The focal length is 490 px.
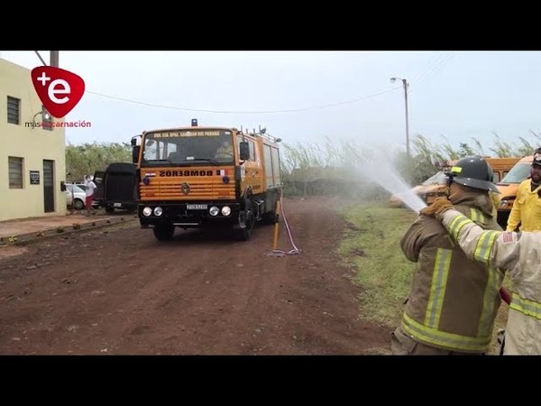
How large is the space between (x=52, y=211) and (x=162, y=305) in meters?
16.0

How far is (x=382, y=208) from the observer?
20.6 m

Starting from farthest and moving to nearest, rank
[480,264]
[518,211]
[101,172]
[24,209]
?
[101,172] > [24,209] > [518,211] > [480,264]

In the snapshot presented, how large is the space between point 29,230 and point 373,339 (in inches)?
479

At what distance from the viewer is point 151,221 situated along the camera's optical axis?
1111 cm

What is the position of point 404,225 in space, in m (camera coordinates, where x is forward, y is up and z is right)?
(13.73, -0.62, 3.78)

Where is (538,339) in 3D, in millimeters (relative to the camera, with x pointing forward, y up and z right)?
(2285, -642, 1261)

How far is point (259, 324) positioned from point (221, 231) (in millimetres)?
7974

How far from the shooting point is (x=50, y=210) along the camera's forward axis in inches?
787

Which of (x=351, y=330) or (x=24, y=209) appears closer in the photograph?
(x=351, y=330)

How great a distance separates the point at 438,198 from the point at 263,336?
9.52 feet

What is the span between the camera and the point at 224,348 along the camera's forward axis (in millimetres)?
4656

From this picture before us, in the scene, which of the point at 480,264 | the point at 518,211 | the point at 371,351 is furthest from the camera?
the point at 518,211

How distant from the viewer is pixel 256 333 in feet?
16.8

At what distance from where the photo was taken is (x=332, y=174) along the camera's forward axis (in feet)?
105

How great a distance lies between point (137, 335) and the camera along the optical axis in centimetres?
502

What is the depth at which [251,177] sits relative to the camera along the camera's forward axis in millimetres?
12070

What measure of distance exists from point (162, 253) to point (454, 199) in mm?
8079

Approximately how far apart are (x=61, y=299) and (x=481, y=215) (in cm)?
562

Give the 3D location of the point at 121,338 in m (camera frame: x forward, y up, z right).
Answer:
(4.91, -1.37, -1.51)

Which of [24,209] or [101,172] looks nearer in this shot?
[24,209]

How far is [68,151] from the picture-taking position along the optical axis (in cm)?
3238

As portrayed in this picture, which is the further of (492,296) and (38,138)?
(38,138)
